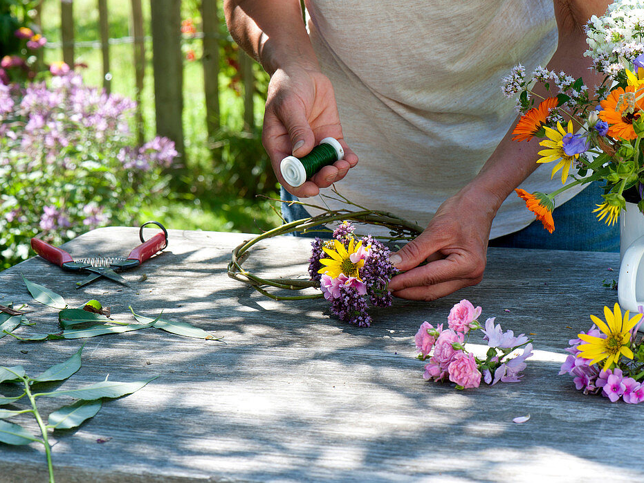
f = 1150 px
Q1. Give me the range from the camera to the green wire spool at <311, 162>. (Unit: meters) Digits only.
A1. 1.252

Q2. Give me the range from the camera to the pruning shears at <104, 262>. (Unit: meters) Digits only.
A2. 1.379

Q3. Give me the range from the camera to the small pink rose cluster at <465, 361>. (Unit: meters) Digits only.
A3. 1.042

